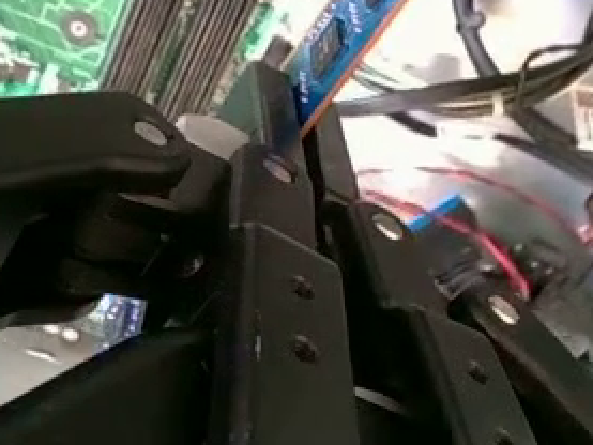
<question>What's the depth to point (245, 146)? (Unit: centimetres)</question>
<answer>12.5 centimetres</answer>
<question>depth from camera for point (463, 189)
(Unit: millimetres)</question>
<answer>310 millimetres</answer>
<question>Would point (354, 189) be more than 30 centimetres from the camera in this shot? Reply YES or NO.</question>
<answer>NO</answer>
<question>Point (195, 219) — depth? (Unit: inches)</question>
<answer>4.3 inches</answer>
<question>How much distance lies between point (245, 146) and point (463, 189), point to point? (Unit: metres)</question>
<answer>0.197 metres</answer>
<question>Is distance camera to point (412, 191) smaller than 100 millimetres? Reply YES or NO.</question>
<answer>NO</answer>
